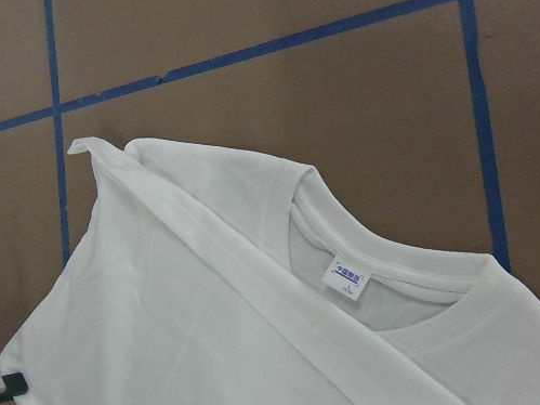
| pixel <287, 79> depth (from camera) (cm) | 42 |
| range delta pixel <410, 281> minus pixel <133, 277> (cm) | -9 |
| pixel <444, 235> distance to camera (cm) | 36 |
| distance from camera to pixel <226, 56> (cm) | 44 |
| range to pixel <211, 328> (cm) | 42 |
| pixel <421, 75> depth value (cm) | 38 |
